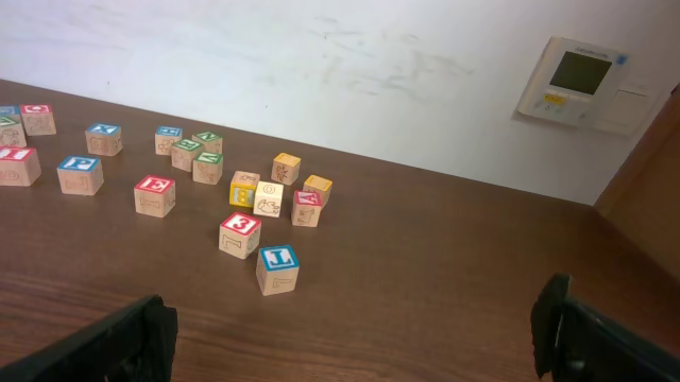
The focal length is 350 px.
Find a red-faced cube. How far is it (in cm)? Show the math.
Pixel: (154, 190)
Opposite edges: (154, 175), (154, 215)
Size in pixels = 215 − 175 = 40 px
Actual size ≈ 4.3 cm
Depth = focal length × actual size ÷ size in pixels = 350 × 4.3 ÷ 40 = 37.6 cm
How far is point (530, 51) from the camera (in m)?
0.54
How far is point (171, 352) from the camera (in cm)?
9.3
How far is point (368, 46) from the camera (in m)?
0.54
